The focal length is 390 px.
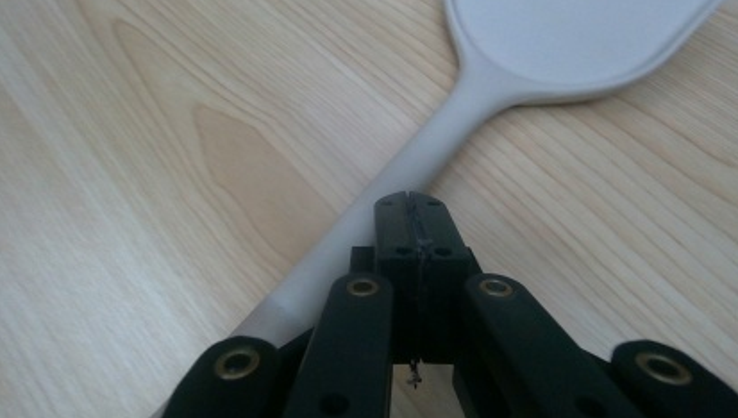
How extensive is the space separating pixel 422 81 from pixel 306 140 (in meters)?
0.052

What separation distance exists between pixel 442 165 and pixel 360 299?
0.078 meters

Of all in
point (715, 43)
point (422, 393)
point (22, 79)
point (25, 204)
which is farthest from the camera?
point (715, 43)

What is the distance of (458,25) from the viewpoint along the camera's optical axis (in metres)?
0.158

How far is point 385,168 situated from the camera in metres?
0.133

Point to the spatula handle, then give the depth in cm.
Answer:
(454, 129), 13.8 cm

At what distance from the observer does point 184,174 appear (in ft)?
0.427

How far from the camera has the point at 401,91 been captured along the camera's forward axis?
0.150 meters

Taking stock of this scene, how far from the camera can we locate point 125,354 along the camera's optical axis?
0.347 feet

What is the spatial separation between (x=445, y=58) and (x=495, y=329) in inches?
4.99

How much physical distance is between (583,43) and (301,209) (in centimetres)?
13.1

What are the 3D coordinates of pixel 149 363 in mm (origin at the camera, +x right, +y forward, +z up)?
(-60, 105, -42)

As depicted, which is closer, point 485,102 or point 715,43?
point 485,102

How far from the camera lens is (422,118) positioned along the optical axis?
5.71 inches

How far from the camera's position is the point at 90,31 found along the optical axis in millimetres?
156

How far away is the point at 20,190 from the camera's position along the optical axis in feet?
0.408

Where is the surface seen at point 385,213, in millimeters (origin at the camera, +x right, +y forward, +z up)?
(4, 94, -1)

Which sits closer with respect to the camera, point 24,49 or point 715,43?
point 24,49
